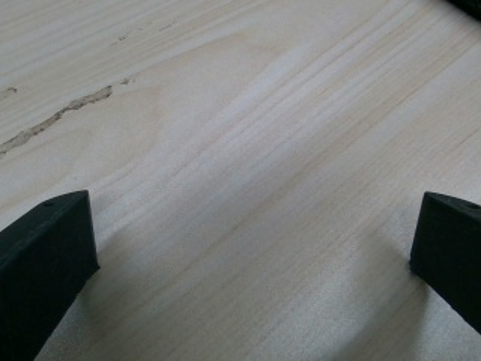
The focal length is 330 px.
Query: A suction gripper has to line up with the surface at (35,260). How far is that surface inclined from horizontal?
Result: 82°
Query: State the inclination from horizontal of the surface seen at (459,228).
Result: 83°
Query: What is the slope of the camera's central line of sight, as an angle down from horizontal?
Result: 64°
